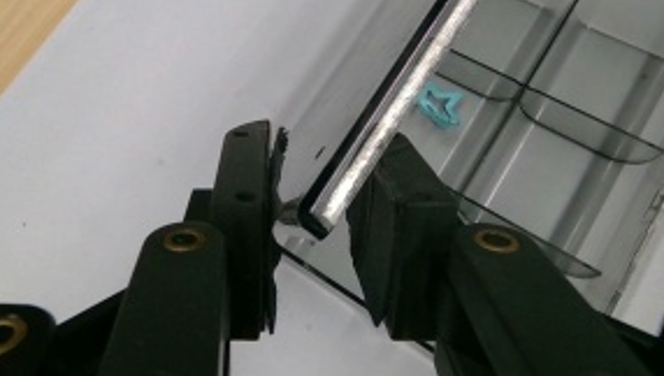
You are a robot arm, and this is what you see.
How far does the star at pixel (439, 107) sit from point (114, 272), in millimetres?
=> 179 millimetres
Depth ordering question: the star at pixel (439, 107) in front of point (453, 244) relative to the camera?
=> nope
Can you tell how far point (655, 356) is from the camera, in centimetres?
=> 7.1 centimetres
